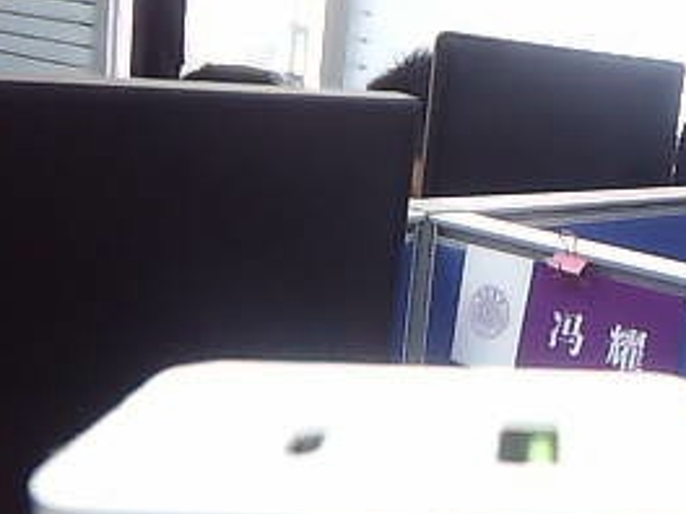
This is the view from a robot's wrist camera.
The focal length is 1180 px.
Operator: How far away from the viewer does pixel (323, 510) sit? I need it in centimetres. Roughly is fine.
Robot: Its depth is about 8cm.
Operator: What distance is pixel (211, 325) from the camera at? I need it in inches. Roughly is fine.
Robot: Approximately 20in.
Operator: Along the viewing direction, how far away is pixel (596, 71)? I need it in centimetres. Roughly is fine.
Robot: Depth: 131cm.
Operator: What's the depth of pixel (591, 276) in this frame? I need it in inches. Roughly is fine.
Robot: I'd estimate 29in.
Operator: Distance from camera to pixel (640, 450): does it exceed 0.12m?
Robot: nope
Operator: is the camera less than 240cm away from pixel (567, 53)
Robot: yep
